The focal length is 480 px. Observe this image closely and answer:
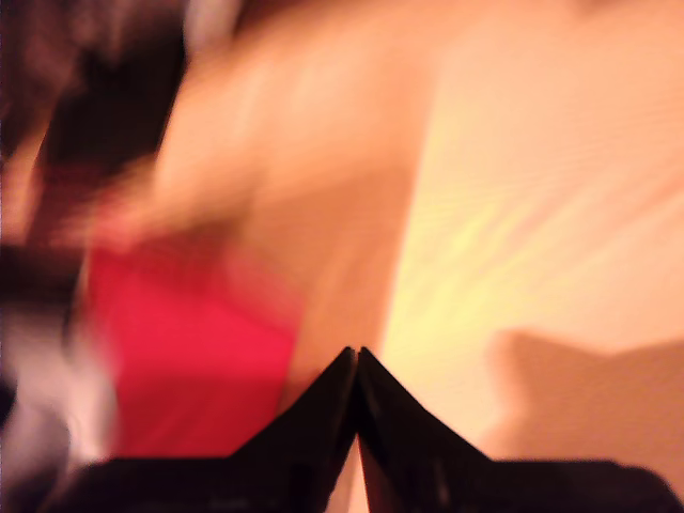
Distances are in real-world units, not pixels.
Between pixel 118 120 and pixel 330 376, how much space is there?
42.2 cm

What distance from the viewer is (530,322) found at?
0.189 meters

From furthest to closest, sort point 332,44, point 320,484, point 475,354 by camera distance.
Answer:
point 332,44 > point 475,354 > point 320,484

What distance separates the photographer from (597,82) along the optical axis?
0.214m

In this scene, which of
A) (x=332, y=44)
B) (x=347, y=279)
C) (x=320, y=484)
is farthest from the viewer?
(x=332, y=44)

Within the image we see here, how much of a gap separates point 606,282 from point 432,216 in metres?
0.081

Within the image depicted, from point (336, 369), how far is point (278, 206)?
193 millimetres

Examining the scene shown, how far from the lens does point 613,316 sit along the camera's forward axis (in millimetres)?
174

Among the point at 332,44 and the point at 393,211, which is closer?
the point at 393,211

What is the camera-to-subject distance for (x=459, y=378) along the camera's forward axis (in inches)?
7.68

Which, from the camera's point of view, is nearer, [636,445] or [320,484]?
[320,484]

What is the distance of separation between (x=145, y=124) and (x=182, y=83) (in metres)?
0.047

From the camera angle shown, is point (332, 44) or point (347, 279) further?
point (332, 44)

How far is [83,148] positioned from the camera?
0.465 m

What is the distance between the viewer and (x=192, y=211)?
340 mm

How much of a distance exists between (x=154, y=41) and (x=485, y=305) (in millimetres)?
420

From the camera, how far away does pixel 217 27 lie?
38.0 centimetres

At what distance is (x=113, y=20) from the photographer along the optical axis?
1.458 ft

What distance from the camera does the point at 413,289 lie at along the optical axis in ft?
0.729

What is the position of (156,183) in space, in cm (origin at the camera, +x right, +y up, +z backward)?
(-14.9, 5.7, -37.9)

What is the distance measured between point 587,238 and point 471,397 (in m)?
0.076

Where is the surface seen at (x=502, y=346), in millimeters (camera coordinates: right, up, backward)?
(61, -35, -191)

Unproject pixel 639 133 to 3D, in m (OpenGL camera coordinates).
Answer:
(0.116, 0.049, -0.195)
